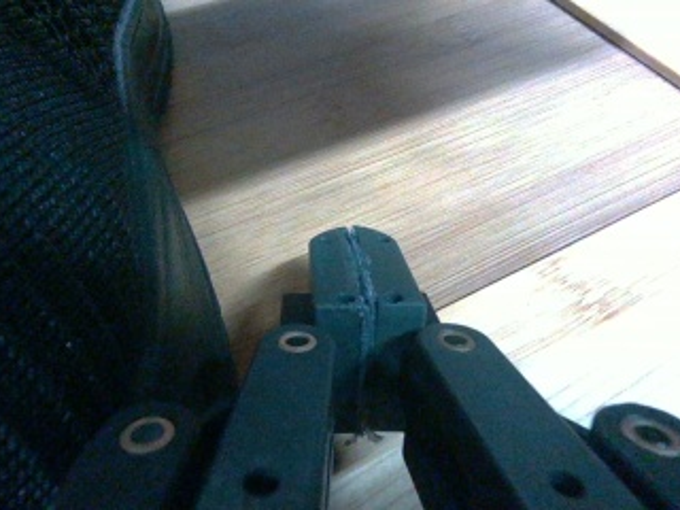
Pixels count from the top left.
Which is the more faraway one, pixel (304, 145) or pixel (400, 400)?
It would be pixel (304, 145).
Along the viewing direction, how far away is pixel (319, 120) in cm?
The camera is 14.7cm from pixel (319, 120).
Tell me the distance from the viewpoint to pixel (451, 343). Measure in cm.
The camera is 7.1cm from pixel (451, 343).
Distance, pixel (572, 147) to pixel (451, 343) in cm?
Approximately 10.2cm.
Let me know the depth of pixel (572, 147). Measure in cm.
It's about 14.5cm away.
Between pixel (553, 404) and pixel (400, 400), what's the distance in cm?
Straight line: 4.7cm.
For the log: distance between pixel (304, 145) and pixel (319, 120) in cm?
Close to 1.2cm.
What distance is pixel (553, 404) from the camera at in cm?
That's 10.6cm.
